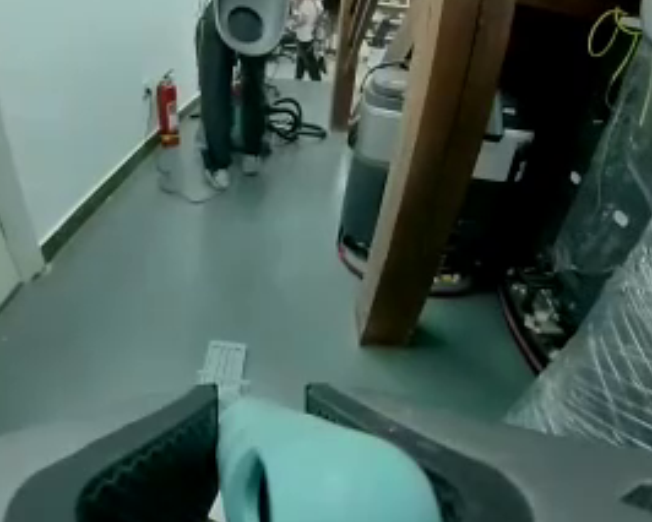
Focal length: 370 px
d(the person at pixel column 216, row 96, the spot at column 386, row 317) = 51.7 in
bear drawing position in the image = not in view
